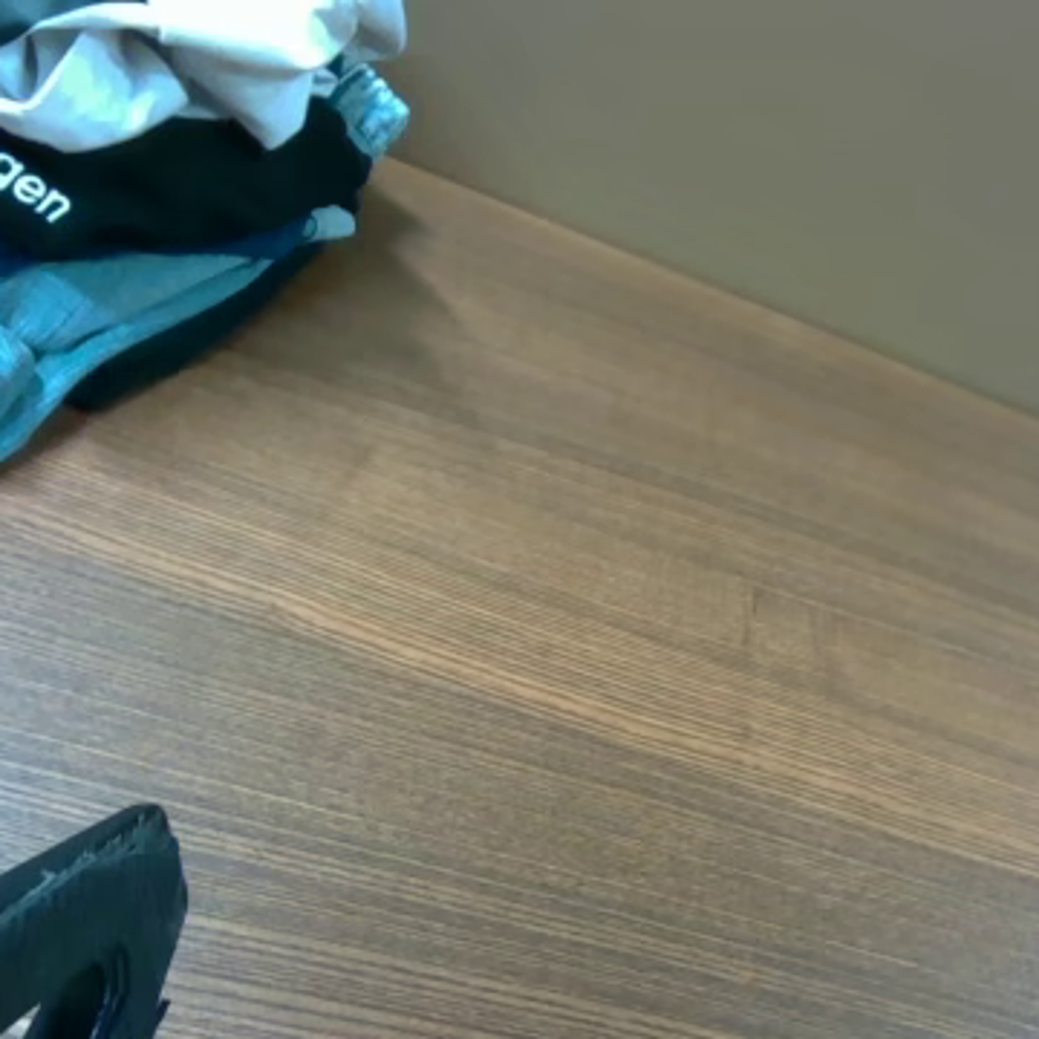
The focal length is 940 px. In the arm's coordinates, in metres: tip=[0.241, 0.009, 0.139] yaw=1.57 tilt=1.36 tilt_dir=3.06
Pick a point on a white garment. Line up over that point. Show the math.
White garment: pixel (116, 67)
Going straight down, the gripper lands: below the picture
Error right in the picture ≈ -0.157 m
Error up in the picture ≈ 0.255 m
Picture right, in the arm's axes = (cos(yaw), sin(yaw)) = (cos(1.57), sin(1.57)) = (0.001, 1.000)
Picture up, in the arm's axes = (-sin(yaw), cos(yaw)) = (-1.000, 0.001)
Move = error right × picture right + error up × picture up = -0.157 × (0.001, 1.000) + 0.255 × (-1.000, 0.001) = (-0.255, -0.157) m
Goal = tip + move = (0.241, 0.009) + (-0.255, -0.157) = (-0.014, -0.148) m
Distance to move = √((-0.255)² + (-0.157)²) = 0.299 m
Lined up already (within 0.02 m)? 0.299 ≥ 0.02, so no
